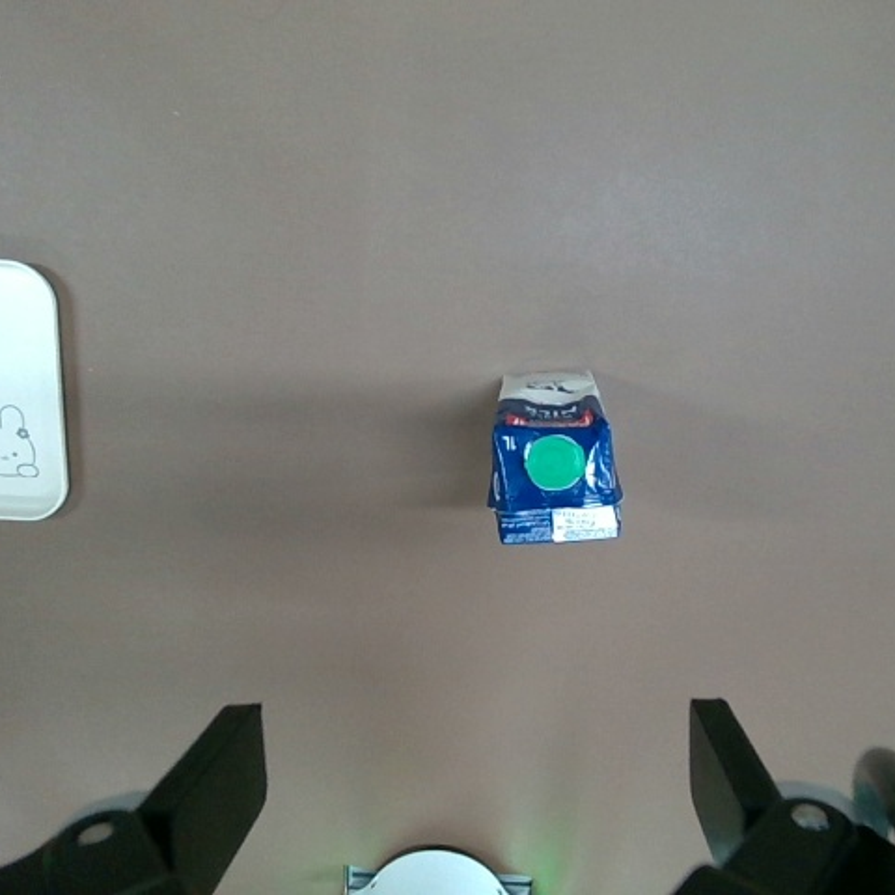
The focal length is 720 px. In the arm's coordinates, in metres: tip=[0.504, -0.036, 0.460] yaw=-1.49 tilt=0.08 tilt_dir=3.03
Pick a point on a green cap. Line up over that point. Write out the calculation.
Green cap: at (554, 461)
Going straight down, the gripper lands at: (508, 462)
Gap right in the picture ≈ 0.026 m
Gap up in the picture ≈ 0.002 m
Picture right, in the arm's axes = (cos(yaw), sin(yaw)) = (cos(-1.49), sin(-1.49)) = (0.081, -0.997)
Picture up, in the arm's axes = (-sin(yaw), cos(yaw)) = (0.997, 0.081)
Move = gap right × picture right + gap up × picture up = 0.026 × (0.081, -0.997) + 0.002 × (0.997, 0.081) = (0.004, -0.026) m
New position = tip + move = (0.504, -0.036) + (0.004, -0.026) = (0.508, -0.062) m
Distance to move = √(0.004² + (-0.026)²) = 0.026 m
Lined up to begin with (within 0.02 m)? 0.026 ≥ 0.02, so no
